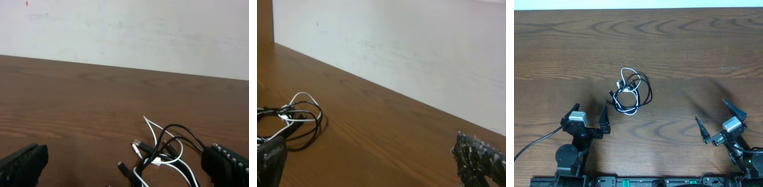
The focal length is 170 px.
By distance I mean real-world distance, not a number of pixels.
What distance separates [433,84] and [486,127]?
0.203 metres

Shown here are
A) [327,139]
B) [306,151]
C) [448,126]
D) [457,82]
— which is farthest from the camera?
[457,82]

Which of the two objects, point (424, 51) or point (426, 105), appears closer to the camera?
point (424, 51)

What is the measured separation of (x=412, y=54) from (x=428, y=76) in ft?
0.297

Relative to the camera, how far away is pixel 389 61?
0.631 metres

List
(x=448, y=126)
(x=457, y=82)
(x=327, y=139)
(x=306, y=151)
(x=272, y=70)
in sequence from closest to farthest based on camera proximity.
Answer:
1. (x=306, y=151)
2. (x=327, y=139)
3. (x=448, y=126)
4. (x=457, y=82)
5. (x=272, y=70)

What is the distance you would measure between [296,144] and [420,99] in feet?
1.419

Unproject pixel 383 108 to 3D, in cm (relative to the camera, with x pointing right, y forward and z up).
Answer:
(0.5, 52.1, -4.7)

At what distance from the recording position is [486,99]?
1.713ft

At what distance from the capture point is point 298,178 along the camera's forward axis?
10.33 inches

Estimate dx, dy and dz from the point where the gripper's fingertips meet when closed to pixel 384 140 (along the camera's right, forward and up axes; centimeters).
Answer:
(1.5, 29.9, -7.6)

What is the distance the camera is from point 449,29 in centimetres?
51.8

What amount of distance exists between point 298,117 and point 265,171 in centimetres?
33.6

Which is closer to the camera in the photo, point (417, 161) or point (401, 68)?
point (417, 161)

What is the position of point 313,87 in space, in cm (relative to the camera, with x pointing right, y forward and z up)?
(-22.8, 54.5, 2.2)

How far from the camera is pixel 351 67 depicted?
71.7cm

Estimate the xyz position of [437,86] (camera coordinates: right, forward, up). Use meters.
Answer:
(0.186, 0.576, 0.023)

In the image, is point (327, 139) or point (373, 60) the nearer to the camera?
point (327, 139)

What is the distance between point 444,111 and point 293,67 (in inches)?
23.36

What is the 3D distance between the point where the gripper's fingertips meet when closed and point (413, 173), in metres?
0.274

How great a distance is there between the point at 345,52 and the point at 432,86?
0.377 meters

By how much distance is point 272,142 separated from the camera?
0.079 m

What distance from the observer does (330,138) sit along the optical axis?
360mm

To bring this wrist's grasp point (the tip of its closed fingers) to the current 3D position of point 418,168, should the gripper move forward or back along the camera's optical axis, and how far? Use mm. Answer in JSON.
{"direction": "forward", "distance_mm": 249}

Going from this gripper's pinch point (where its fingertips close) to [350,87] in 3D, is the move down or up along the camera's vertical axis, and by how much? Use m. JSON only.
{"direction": "up", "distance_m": 0.054}

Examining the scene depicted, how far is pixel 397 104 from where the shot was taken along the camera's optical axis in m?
0.565

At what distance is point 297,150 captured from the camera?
310 mm
